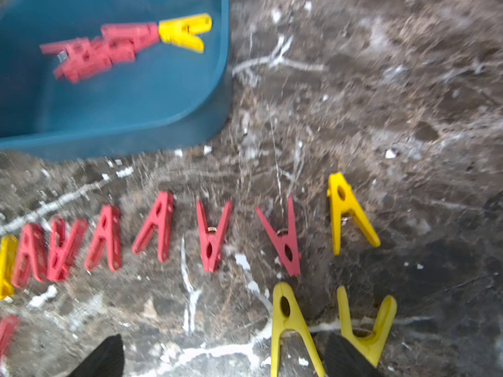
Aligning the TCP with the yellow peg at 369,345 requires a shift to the right.
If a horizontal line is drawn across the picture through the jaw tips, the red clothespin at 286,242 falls above it.
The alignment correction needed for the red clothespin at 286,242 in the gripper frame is 0.045 metres to the right and 0.024 metres down.
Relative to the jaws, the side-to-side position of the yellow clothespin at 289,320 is 0.044 metres to the right.
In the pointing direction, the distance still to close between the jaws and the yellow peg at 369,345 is 0.043 metres.
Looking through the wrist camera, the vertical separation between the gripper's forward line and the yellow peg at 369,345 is 0.061 metres down.
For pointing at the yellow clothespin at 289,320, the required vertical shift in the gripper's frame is down.
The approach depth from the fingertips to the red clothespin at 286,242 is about 0.093 metres.
